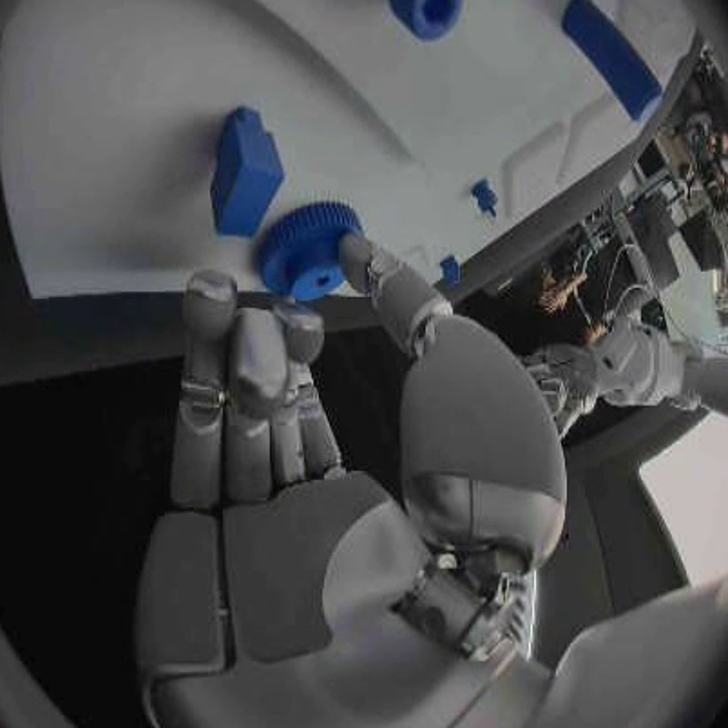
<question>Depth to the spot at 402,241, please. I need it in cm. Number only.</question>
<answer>17.9</answer>
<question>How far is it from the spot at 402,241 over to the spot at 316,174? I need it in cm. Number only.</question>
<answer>10.5</answer>
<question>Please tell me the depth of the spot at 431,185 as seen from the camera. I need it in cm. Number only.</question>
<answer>12.7</answer>
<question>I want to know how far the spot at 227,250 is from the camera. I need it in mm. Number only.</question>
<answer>102</answer>
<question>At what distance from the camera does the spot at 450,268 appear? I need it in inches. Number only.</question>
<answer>10.1</answer>
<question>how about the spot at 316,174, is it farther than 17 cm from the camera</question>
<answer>nope</answer>
